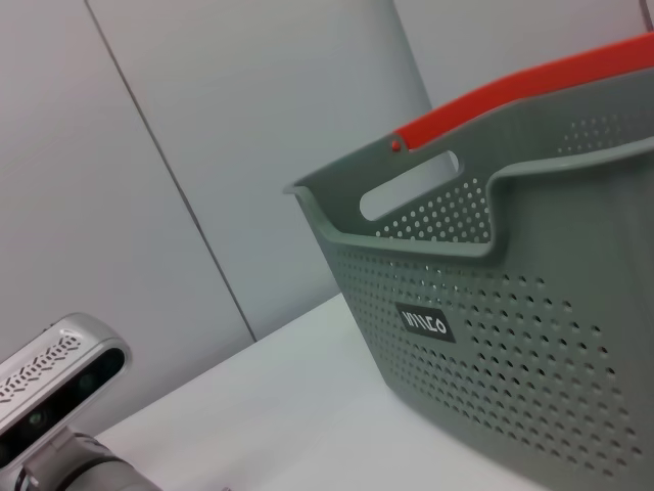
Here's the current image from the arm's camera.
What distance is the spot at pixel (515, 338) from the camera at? 301 mm.
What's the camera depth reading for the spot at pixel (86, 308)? 770 mm.
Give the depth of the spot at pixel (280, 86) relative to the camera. 818 mm.
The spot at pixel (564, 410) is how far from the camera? 298 mm.
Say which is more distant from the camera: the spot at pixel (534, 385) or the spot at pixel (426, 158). The spot at pixel (426, 158).
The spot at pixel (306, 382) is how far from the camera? 629 mm.
